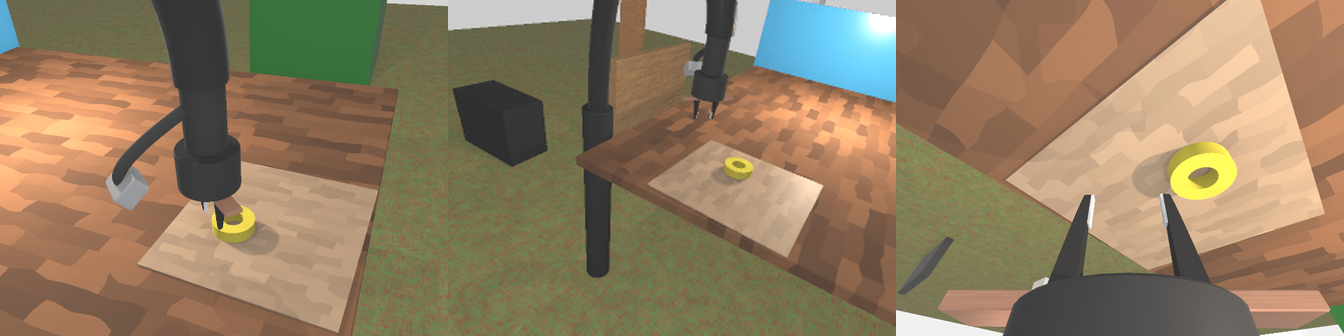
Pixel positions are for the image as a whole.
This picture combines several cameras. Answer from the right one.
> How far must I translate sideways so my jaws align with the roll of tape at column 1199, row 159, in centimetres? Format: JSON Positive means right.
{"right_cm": 7.3}
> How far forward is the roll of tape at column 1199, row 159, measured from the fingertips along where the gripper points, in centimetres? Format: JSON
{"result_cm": 8.7}
